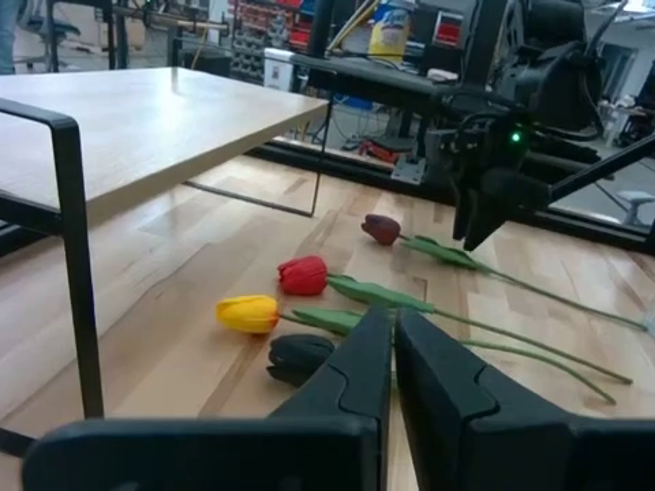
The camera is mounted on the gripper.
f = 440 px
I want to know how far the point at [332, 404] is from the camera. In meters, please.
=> 0.061 m.
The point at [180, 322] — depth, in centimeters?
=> 35.7 cm.
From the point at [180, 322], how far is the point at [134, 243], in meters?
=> 0.137 m.
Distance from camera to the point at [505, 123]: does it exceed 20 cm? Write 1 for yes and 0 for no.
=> 1
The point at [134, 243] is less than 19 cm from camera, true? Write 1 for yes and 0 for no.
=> 0
